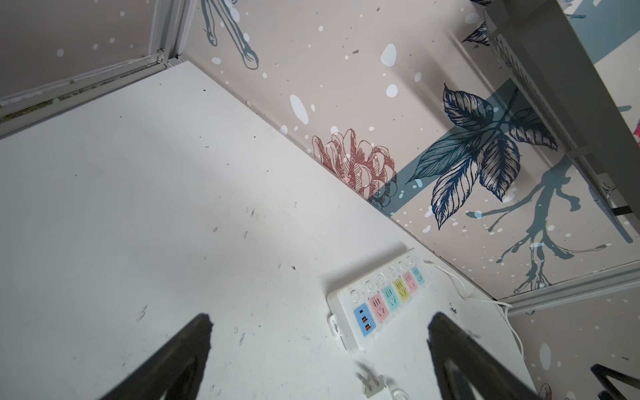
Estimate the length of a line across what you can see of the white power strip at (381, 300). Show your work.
Actual size ≈ 8.5 cm
Edge pixels: (360, 277), (395, 315)
Size in the image = sqrt((395 - 360)^2 + (315 - 277)^2) = 52 px
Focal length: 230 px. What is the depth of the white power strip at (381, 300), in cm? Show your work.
Distance from the camera = focal length * actual size / size in the image = 230 * 8.5 / 52 = 37.6 cm
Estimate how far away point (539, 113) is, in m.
0.305
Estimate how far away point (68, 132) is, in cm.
24.5
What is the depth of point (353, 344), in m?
0.307
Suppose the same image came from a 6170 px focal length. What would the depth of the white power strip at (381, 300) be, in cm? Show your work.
Distance from the camera = focal length * actual size / size in the image = 6170 * 8.5 / 52 = 1008.6 cm
